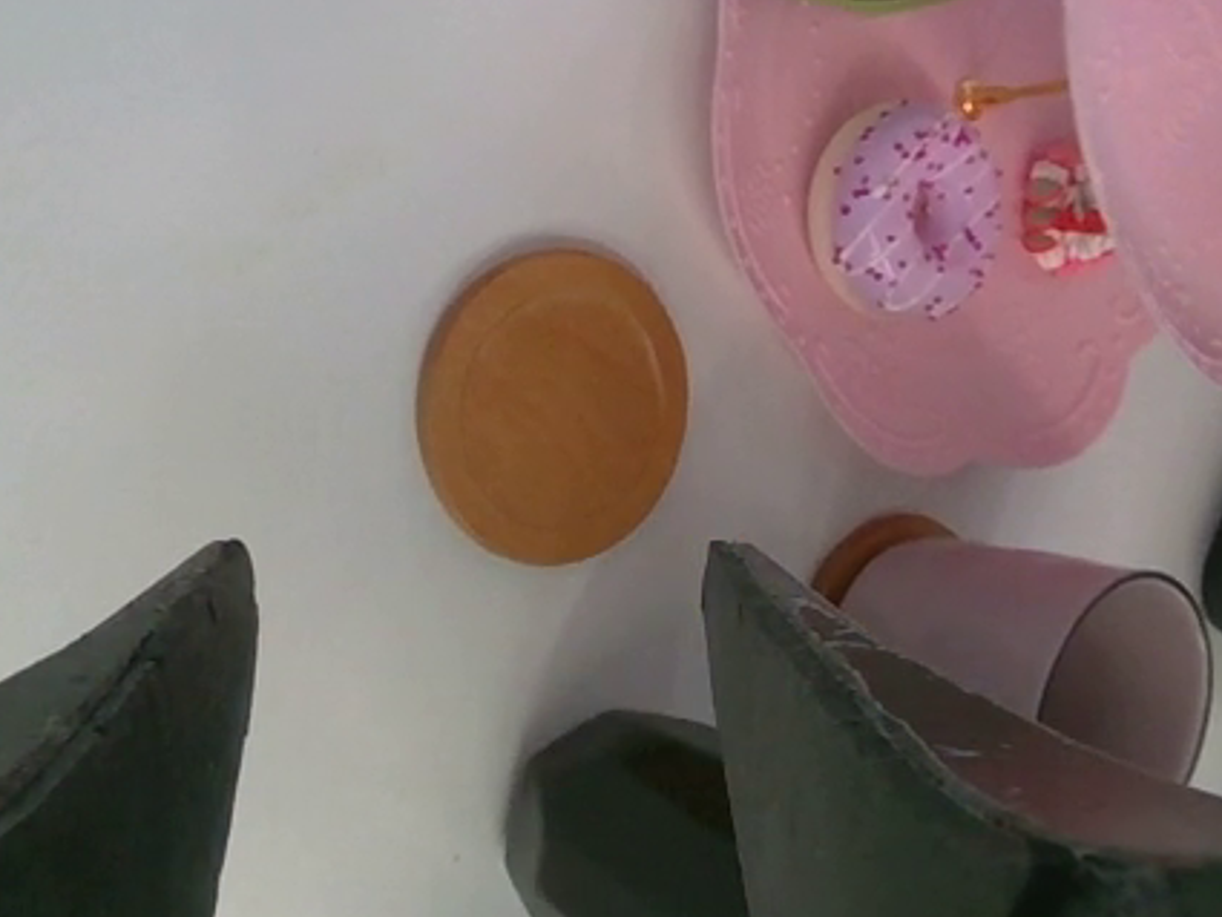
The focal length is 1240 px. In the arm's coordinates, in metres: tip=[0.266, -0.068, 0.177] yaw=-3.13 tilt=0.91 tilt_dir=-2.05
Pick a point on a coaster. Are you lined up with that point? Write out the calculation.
Coaster: pixel (559, 369)
Where the gripper would land if lowered vertically: (114, 437)
Error right in the image ≈ 0.124 m
Error up in the image ≈ 0.012 m
Image right, in the arm's axes = (cos(yaw), sin(yaw)) = (cos(-3.13), sin(-3.13)) = (-1.000, -0.012)
Image up, in the arm's axes = (-sin(yaw), cos(yaw)) = (0.012, -1.000)
Move = error right * image right + error up * image up = 0.124 * (-1.000, -0.012) + 0.012 * (0.012, -1.000) = (-0.124, -0.013) m
Target = tip + move = (0.266, -0.068) + (-0.124, -0.013) = (0.142, -0.081) m
Length of the move = sqrt((-0.124)^2 + (-0.013)^2) = 0.125 m
Lined up (within 0.02 m)? 0.125 >= 0.02, so no
